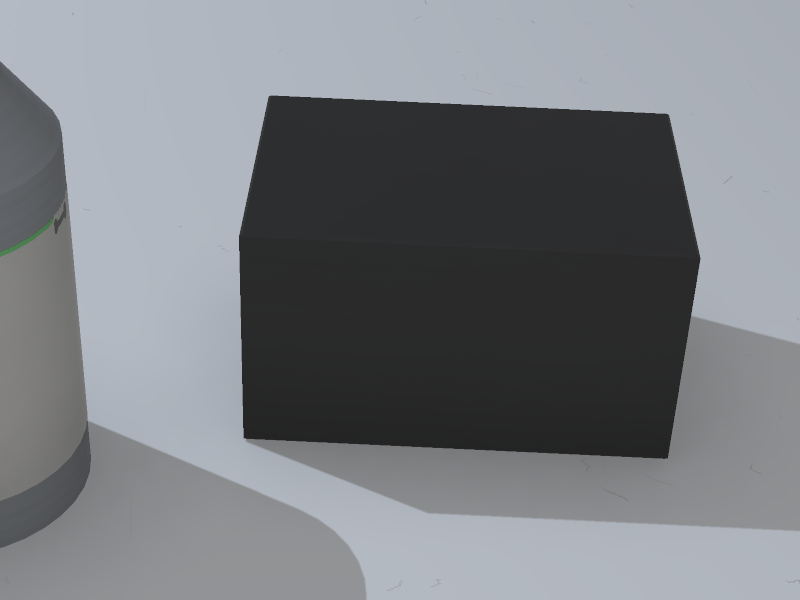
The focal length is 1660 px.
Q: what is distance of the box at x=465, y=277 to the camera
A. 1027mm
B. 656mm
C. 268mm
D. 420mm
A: D
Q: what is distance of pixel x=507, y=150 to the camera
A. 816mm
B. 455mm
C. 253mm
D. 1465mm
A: B
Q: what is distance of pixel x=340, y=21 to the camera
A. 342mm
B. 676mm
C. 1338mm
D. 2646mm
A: B
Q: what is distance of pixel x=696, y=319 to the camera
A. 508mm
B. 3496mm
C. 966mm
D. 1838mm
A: A
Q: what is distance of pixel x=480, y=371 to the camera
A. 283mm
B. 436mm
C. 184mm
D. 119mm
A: B
